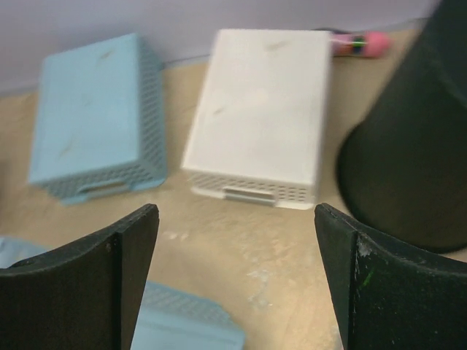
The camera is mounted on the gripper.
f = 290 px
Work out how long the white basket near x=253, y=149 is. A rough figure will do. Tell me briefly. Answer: close to 11 inches
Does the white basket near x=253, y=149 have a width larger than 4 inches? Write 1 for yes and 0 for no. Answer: 1
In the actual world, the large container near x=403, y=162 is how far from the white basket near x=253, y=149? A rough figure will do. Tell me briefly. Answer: Close to 8 inches.
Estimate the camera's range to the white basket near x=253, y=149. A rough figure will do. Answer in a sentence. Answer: Its depth is about 16 inches.
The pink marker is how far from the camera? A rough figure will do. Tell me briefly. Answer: Looks like 19 inches.
